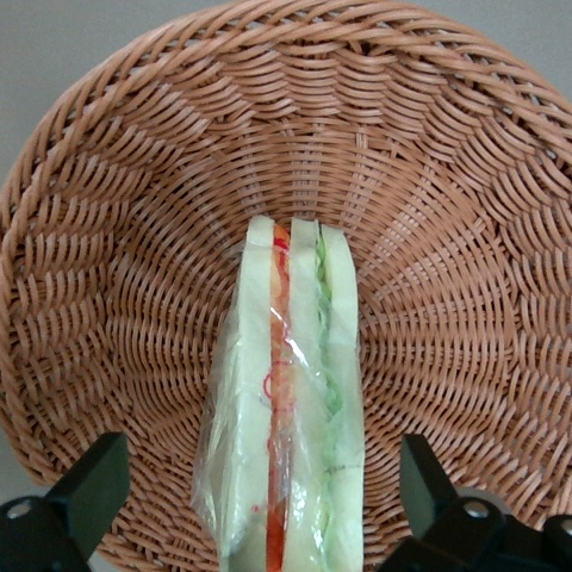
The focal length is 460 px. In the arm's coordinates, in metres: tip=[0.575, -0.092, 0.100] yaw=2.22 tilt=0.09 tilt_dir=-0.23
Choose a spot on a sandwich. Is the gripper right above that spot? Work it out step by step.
Sandwich: at (288, 417)
Going straight down, the gripper lands at: (268, 440)
Gap right in the picture ≈ 0.008 m
Gap up in the picture ≈ 0.009 m
Picture right, in the arm's axes = (cos(yaw), sin(yaw)) = (cos(2.22), sin(2.22)) = (-0.605, 0.797)
Picture up, in the arm's axes = (-sin(yaw), cos(yaw)) = (-0.797, -0.605)
Move = gap right × picture right + gap up × picture up = 0.008 × (-0.605, 0.797) + 0.009 × (-0.797, -0.605) = (-0.012, 0.001) m
New position = tip + move = (0.575, -0.092) + (-0.012, 0.001) = (0.563, -0.091) m
Distance to move = √((-0.012)² + 0.001²) = 0.012 m
Lined up (within 0.02 m)? 0.012 < 0.02, so yes
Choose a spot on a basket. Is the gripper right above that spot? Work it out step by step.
Basket: at (489, 238)
Going straight down, the gripper lands at: (268, 440)
Gap right in the picture ≈ 0.100 m
Gap up in the picture ≈ 0.062 m
Picture right, in the arm's axes = (cos(yaw), sin(yaw)) = (cos(2.22), sin(2.22)) = (-0.605, 0.797)
Picture up, in the arm's axes = (-sin(yaw), cos(yaw)) = (-0.797, -0.605)
Move = gap right × picture right + gap up × picture up = 0.100 × (-0.605, 0.797) + 0.062 × (-0.797, -0.605) = (-0.110, 0.042) m
New position = tip + move = (0.575, -0.092) + (-0.110, 0.042) = (0.465, -0.050) m
Distance to move = √((-0.110)² + 0.042²) = 0.118 m
Lined up (within 0.02 m)? 0.118 ≥ 0.02, so no
